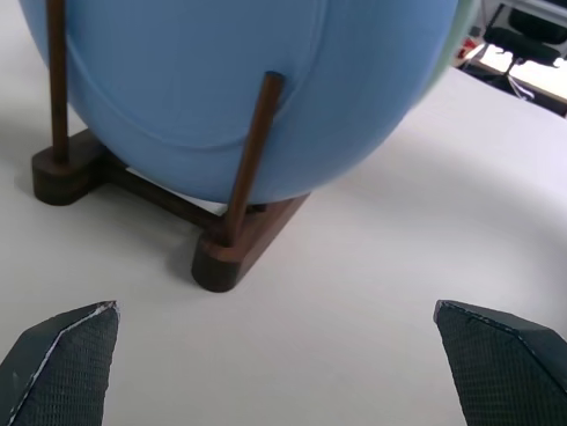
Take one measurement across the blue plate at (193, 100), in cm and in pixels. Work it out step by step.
Physical span ≈ 13.6 cm
Edge pixels: (71, 100), (415, 100)
Span in the image = 415 - 71 = 344 px
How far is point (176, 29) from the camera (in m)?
0.153
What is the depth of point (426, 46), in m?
0.144
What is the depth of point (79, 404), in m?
0.078
